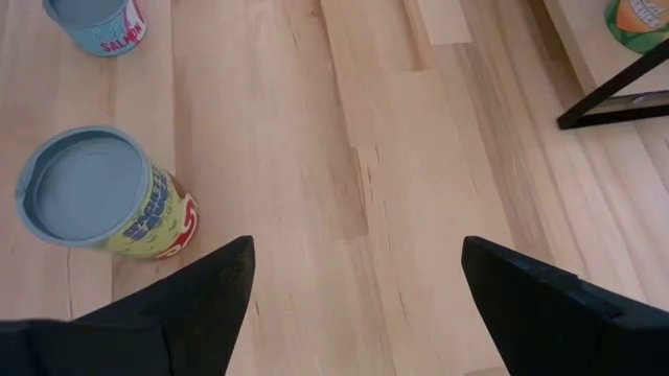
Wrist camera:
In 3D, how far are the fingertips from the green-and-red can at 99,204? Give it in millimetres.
145 mm
